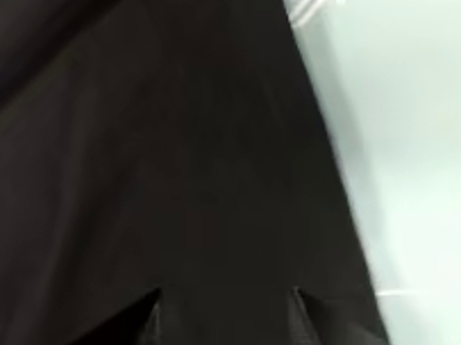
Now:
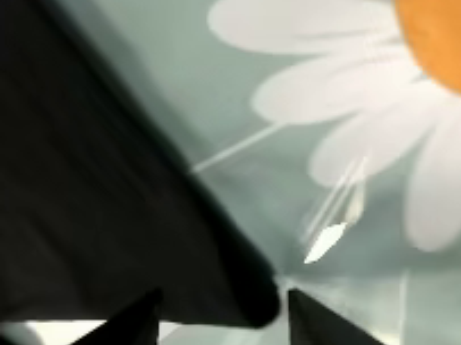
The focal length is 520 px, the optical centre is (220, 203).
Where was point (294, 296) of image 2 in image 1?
on the gripper
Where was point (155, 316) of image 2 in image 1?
on the gripper
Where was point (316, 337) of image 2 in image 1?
on the gripper
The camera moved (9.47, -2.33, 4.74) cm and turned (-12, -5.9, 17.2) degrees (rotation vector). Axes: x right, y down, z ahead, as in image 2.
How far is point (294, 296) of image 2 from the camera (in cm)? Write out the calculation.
Match in image 1: it moves with the camera, so can't triangulate
Depth by eye ≈ 18.6 cm
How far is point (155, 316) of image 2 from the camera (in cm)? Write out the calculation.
Match in image 1: it moves with the camera, so can't triangulate
Depth by eye ≈ 17.6 cm
